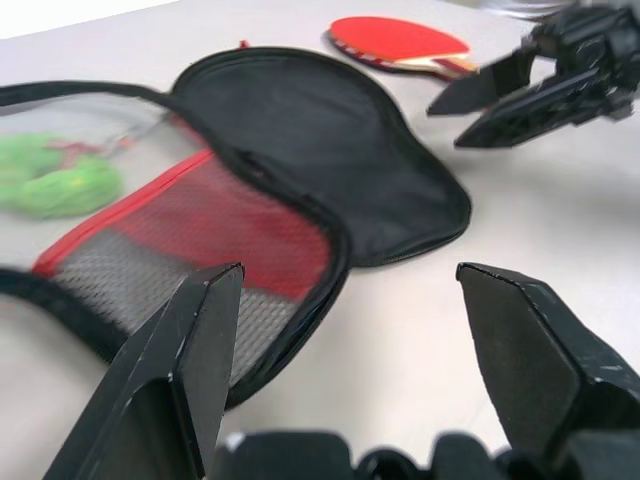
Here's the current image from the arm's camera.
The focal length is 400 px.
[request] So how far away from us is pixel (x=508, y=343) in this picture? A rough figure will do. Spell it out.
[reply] Eight centimetres.
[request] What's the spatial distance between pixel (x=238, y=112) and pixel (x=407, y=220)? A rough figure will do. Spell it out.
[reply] Sixteen centimetres.
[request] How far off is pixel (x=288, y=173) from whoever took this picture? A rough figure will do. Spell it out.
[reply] Twenty-five centimetres.
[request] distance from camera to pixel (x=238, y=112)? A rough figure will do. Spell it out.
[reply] Thirty-one centimetres.
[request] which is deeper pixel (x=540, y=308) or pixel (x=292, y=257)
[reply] Pixel (x=292, y=257).
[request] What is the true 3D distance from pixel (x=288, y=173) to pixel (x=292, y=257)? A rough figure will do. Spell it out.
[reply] Eight centimetres.
